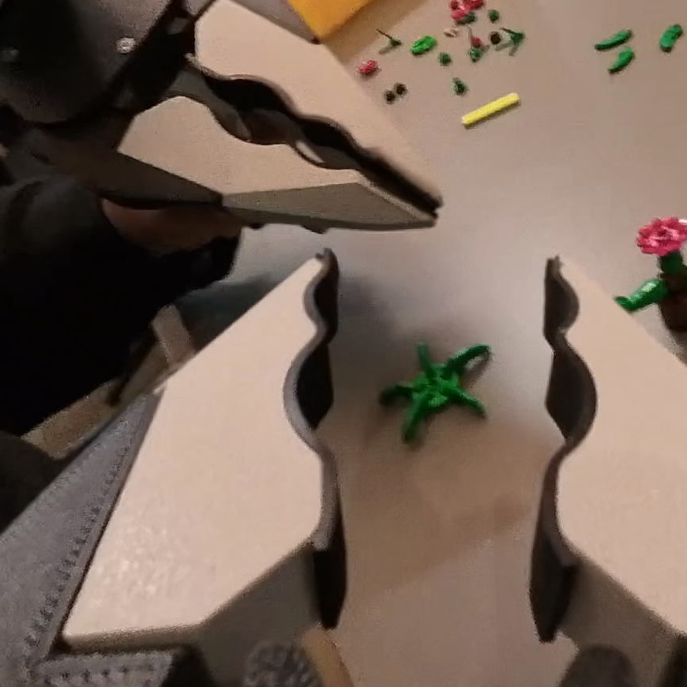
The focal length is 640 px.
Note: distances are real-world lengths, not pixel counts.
The vector from point (13, 234) to point (650, 241) has a length of 297 millimeters.
The estimated depth of point (448, 71) from the camera is 389 millimeters.
From point (227, 455) to point (504, 396) it is 146 millimeters.
Between point (227, 455) and point (13, 234), the nearer to the camera turns out to be point (227, 455).
The estimated depth of point (504, 396) from the camera is 214 millimeters.
Measured from the camera, point (650, 241) is 172 millimeters away.
Seen from the camera, point (209, 681) lies at a depth of 69 millimeters.
